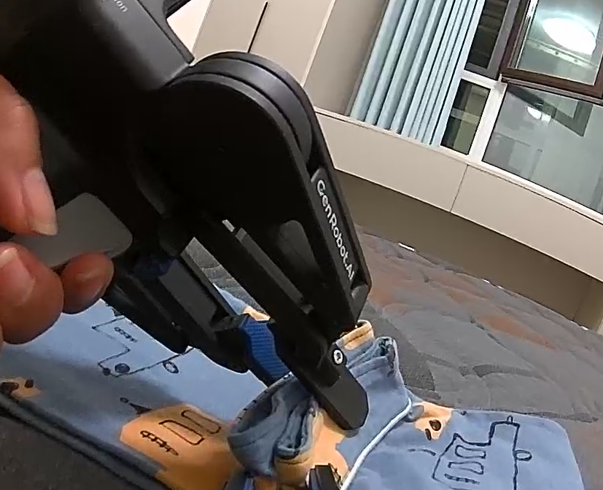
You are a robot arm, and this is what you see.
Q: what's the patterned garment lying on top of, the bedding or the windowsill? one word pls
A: bedding
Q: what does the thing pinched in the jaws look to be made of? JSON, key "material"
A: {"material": "fabric"}
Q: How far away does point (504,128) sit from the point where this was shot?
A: 96.8 inches
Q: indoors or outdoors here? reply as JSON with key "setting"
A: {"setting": "indoors"}
